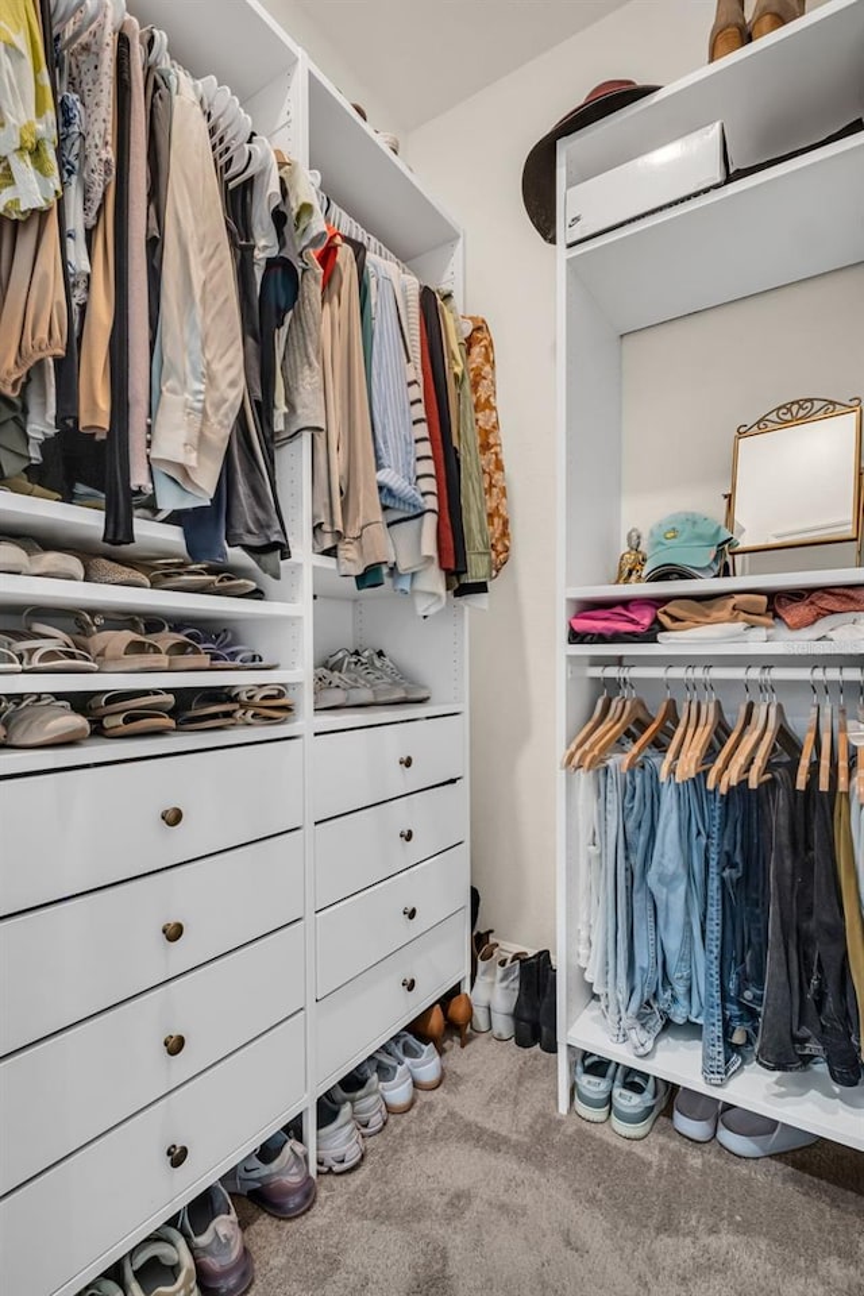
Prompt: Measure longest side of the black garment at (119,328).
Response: Measured along its longest side, the black garment at (119,328) is about 0.74 m.

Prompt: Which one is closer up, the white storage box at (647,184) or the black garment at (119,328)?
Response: Comparing how far the white storage box at (647,184) and the black garment at (119,328) are from the camera, the nearer is the black garment.

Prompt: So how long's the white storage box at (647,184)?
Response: The actual length of the white storage box at (647,184) is close to 0.35 m.

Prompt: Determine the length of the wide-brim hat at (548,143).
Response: The longest measurement of the wide-brim hat at (548,143) is around 0.34 m.

